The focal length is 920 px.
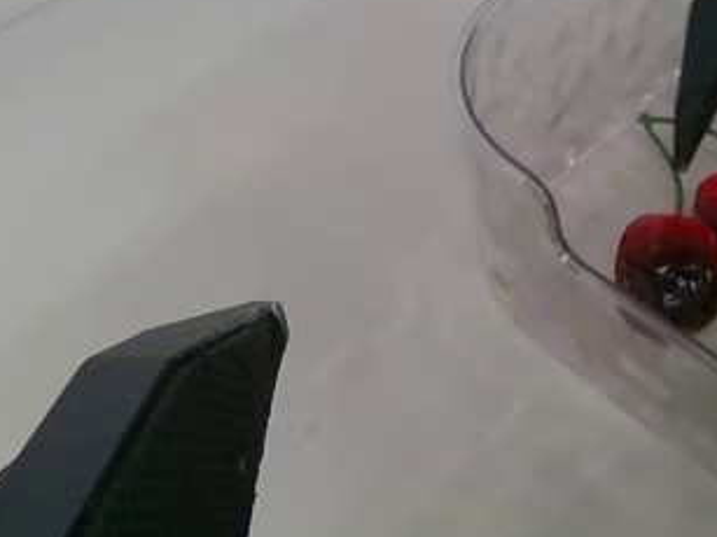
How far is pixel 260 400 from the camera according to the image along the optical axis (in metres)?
0.096

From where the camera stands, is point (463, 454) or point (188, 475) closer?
point (188, 475)

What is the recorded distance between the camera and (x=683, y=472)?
0.208 m

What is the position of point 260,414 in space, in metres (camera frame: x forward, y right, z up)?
(0.096, -0.010, -0.015)

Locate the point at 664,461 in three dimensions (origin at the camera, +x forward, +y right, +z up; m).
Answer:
(0.211, 0.072, -0.046)

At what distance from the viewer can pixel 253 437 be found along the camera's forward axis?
0.093 meters

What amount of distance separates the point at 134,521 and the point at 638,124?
0.788 ft

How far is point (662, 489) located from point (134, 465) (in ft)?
0.549

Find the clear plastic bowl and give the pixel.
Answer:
[498, 171]

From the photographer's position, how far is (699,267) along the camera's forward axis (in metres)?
0.224

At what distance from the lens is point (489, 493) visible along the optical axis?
214mm

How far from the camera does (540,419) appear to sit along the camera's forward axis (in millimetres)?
223

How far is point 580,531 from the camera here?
0.671 feet

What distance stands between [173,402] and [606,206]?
0.206 metres

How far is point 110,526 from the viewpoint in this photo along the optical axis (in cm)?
6.5

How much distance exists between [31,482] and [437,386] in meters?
0.173

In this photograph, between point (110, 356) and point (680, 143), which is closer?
point (110, 356)
